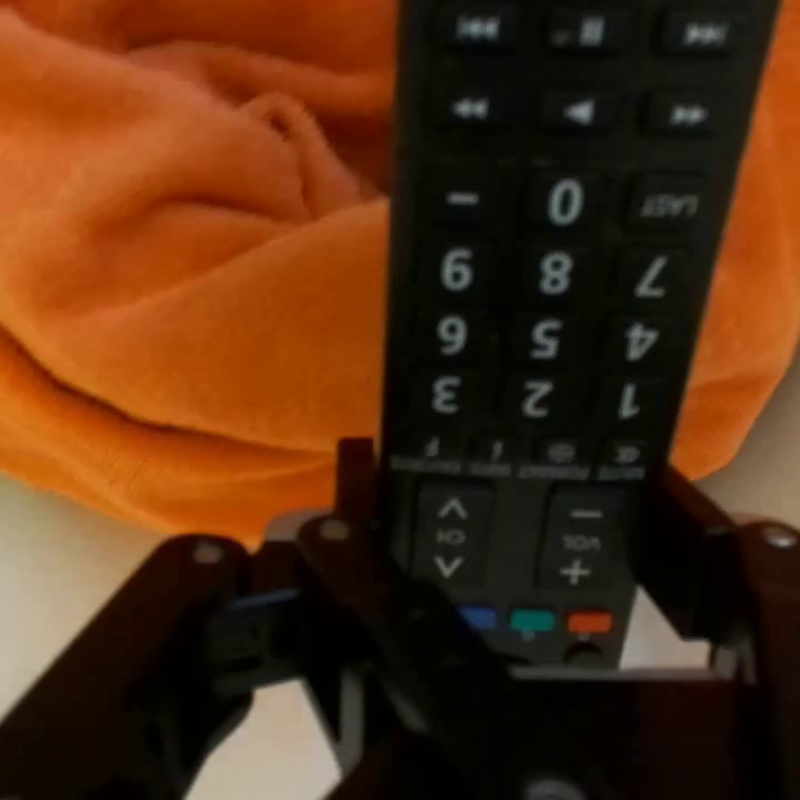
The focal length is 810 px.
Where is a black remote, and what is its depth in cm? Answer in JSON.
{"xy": [577, 101], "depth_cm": 11.7}
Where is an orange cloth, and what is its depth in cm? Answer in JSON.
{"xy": [78, 173], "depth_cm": 21.0}
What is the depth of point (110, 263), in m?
0.211
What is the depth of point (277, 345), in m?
0.211
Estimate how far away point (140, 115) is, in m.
0.210
